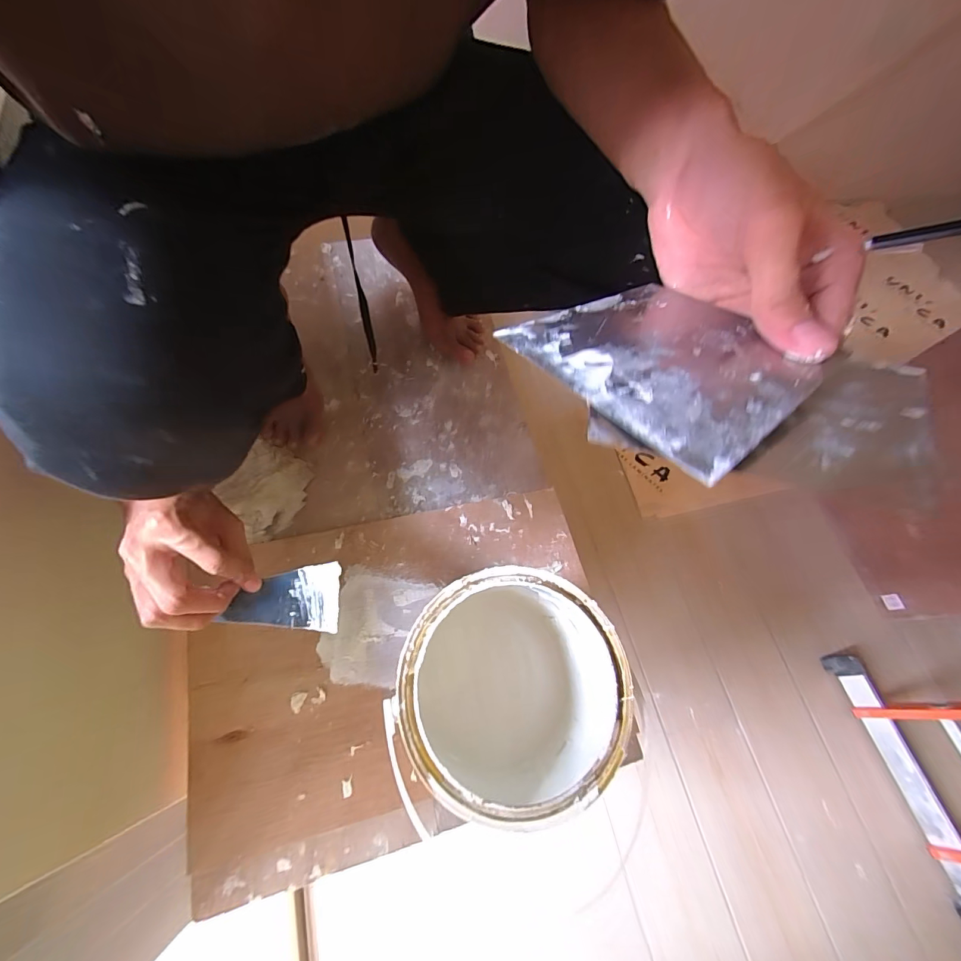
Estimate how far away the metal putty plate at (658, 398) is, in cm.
19.9
